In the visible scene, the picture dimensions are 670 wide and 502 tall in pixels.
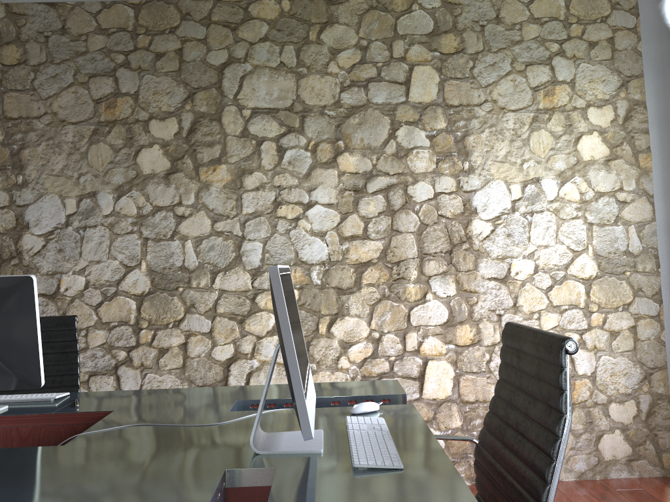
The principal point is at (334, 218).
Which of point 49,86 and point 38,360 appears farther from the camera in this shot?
point 49,86

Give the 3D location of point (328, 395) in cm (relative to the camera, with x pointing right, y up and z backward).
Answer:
(-2, -66, -214)

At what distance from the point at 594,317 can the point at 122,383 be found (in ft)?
8.63

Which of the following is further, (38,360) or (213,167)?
(213,167)

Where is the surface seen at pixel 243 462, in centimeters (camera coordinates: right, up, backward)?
(-23, -60, -143)

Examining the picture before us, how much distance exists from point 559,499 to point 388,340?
1151 millimetres

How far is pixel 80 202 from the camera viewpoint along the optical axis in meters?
3.24

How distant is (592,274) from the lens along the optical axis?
10.7ft

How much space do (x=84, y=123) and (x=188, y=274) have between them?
41.1 inches

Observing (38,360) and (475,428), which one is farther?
(475,428)

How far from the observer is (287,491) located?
1.24 meters

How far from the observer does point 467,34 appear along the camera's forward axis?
3362mm

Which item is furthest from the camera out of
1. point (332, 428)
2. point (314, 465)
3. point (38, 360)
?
point (38, 360)

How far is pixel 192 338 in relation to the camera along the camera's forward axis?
10.4 ft

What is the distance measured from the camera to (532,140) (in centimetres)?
332

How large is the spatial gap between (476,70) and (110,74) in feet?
6.87

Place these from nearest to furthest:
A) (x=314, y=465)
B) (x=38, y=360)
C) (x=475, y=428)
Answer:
1. (x=314, y=465)
2. (x=38, y=360)
3. (x=475, y=428)

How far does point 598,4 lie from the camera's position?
339cm

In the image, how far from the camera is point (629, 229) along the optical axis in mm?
3289

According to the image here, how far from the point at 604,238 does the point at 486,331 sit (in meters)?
0.86

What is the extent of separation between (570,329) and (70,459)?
264 cm

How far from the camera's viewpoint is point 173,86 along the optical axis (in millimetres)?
3301

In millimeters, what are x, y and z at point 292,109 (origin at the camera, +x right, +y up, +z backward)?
(-245, 625, -3312)
